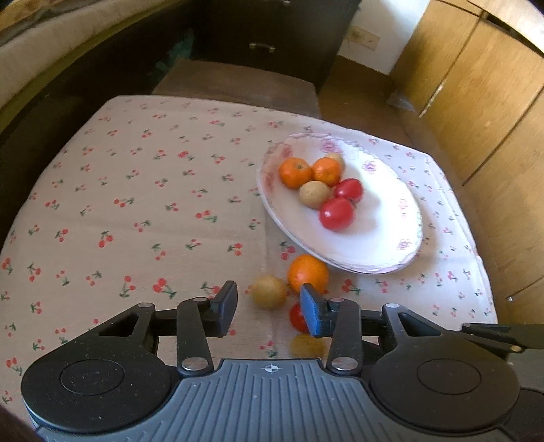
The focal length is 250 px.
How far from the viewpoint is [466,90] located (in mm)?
626

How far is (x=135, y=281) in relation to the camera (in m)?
0.173

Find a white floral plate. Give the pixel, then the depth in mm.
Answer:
(381, 224), 265 mm

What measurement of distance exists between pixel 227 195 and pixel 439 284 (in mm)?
260

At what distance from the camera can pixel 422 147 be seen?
92.0 centimetres

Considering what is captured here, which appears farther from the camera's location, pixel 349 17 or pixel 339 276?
pixel 349 17

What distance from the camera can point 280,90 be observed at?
1.315ft

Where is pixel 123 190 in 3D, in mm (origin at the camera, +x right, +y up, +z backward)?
(-143, 38, -214)

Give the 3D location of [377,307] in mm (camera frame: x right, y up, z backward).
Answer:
(99, -72, -216)

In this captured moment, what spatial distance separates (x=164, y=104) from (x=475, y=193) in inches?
35.25

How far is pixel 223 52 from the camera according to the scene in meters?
0.757

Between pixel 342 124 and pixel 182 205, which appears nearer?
pixel 182 205

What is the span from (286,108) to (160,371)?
0.391 m

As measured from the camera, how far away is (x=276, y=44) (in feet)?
2.438

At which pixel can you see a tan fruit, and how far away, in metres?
(269, 291), 0.182 metres

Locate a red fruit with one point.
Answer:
(298, 318)

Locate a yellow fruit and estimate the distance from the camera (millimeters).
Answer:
[306,345], 173 millimeters

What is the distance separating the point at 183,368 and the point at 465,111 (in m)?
1.055

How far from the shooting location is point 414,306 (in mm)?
226

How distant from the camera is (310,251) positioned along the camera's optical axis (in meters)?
0.196

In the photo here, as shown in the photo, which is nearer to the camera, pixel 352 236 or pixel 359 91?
pixel 352 236
